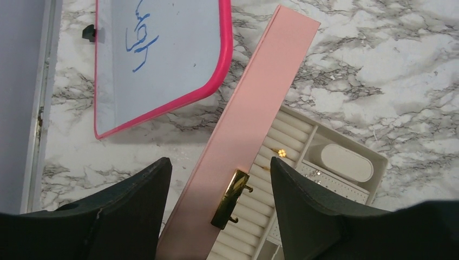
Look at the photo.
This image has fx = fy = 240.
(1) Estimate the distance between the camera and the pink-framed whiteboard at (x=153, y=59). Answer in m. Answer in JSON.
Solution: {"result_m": 0.19}
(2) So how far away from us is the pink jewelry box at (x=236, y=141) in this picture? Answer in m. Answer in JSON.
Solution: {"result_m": 0.13}
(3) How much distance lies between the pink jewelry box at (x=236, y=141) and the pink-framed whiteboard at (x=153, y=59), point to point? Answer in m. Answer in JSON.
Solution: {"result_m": 0.11}
